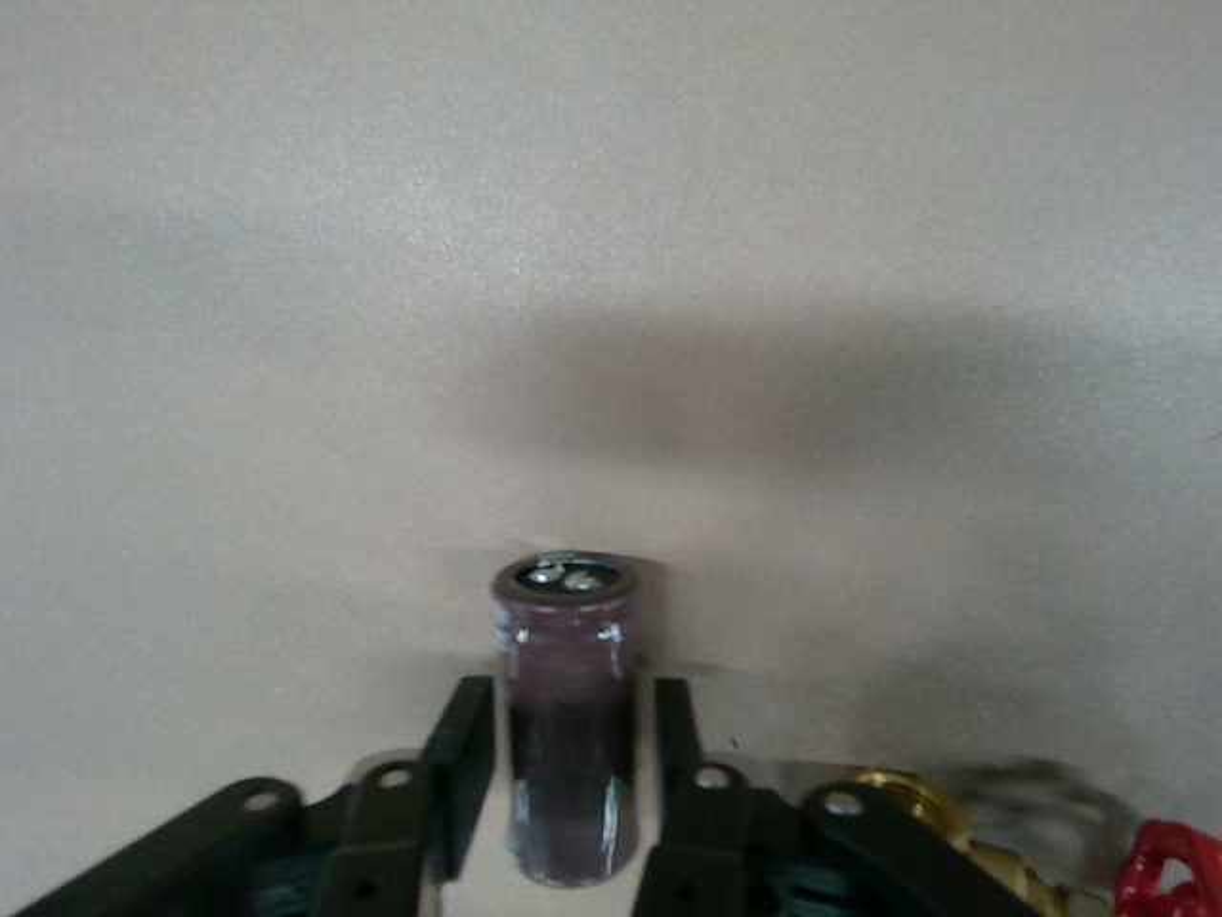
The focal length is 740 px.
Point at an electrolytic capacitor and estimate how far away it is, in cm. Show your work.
Location: (568, 715)
Edge pixels: (507, 723), (637, 714)
Size in pixels = √((637 - 507)² + (723 - 714)²) = 130 px
Real size ≈ 2.6 cm
Distance = focal length × real size / size in pixels = 740 × 2.6 / 130 = 14.8 cm
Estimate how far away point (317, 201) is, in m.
0.153
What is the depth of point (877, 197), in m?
0.142
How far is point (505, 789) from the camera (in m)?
0.177
